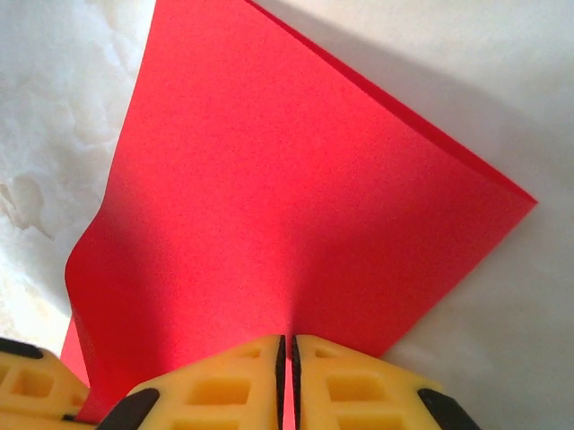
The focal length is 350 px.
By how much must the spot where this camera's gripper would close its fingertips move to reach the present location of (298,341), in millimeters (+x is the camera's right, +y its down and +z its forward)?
(2, -6, -9)

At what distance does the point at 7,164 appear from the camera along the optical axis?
0.515 ft

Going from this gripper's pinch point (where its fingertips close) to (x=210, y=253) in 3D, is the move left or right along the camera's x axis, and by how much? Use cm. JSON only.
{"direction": "left", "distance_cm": 2.3}

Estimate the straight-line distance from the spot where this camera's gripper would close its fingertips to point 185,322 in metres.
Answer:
0.041

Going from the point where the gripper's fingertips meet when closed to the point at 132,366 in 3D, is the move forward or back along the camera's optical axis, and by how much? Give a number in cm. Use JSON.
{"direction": "forward", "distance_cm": 4.5}

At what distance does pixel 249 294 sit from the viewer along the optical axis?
9.8cm

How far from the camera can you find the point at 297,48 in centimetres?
7.4

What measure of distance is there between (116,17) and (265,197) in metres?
0.071

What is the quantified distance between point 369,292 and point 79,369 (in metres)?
0.155

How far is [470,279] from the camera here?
68 millimetres

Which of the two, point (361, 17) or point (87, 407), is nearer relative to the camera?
point (361, 17)

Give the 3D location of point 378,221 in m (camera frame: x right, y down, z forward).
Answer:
(0.019, 0.001, 0.074)

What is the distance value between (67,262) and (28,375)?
0.050 m

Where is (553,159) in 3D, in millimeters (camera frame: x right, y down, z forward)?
(44, -10, 57)

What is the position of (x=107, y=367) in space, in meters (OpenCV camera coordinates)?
(-0.075, 0.062, 0.146)

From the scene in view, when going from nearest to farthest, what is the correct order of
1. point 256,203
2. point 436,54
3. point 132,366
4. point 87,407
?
point 436,54, point 256,203, point 87,407, point 132,366

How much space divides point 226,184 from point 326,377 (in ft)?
0.172

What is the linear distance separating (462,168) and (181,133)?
0.071 m

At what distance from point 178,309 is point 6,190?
0.115m

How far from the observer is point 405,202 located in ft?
0.230

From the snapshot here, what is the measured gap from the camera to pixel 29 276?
172 mm

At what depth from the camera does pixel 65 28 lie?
0.374ft

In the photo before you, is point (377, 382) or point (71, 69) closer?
point (377, 382)

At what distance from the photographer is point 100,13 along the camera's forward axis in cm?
10.4

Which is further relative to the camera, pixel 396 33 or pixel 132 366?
pixel 132 366

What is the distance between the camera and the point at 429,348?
76 millimetres

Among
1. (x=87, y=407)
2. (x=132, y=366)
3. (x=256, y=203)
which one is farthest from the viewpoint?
(x=132, y=366)
